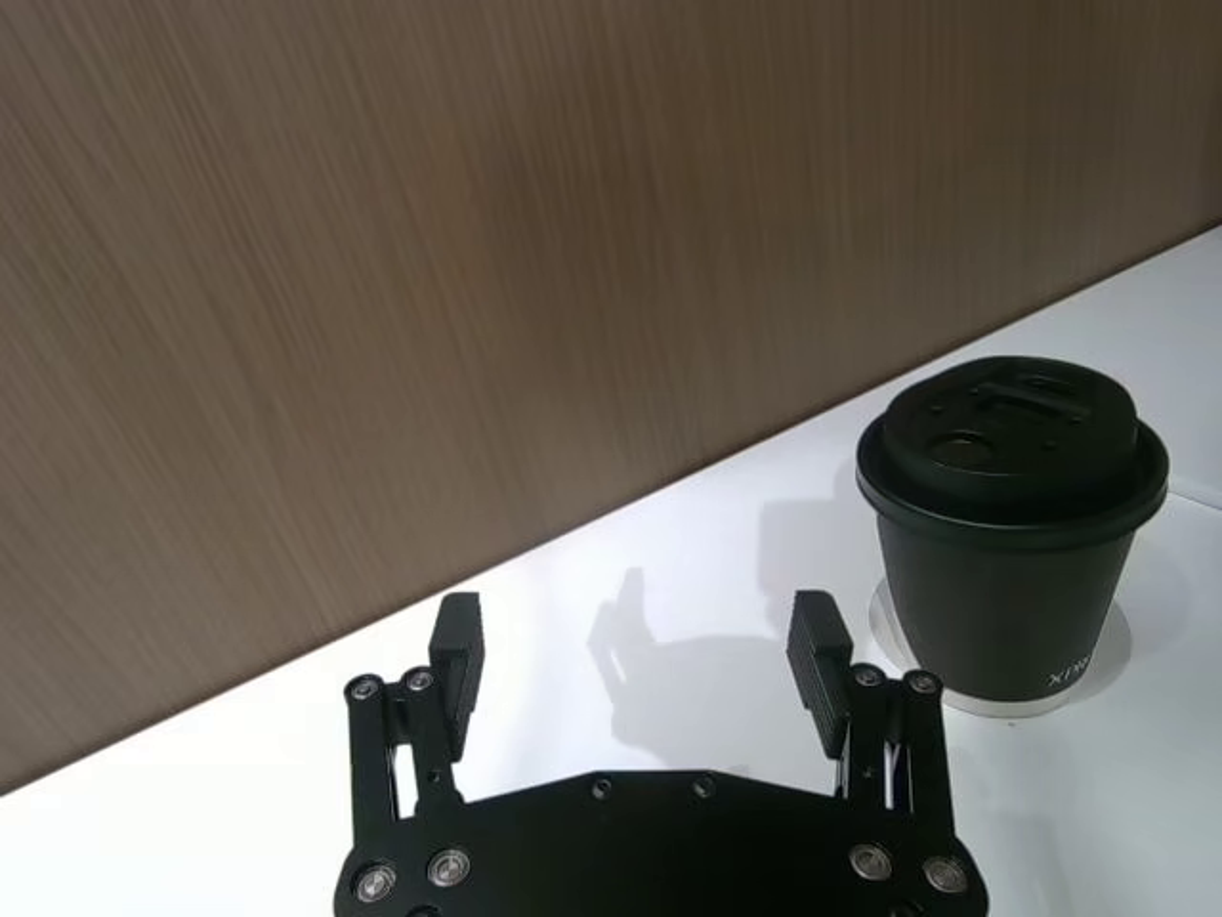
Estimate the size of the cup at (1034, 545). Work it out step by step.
True size ≈ 11.5 cm
Edges: (980, 360), (1074, 681)
Size in pixels = sqrt((1074 - 980)^2 + (681 - 360)^2) = 334 px
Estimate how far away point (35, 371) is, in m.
0.283
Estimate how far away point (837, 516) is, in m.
0.377
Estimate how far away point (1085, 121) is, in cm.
49.1
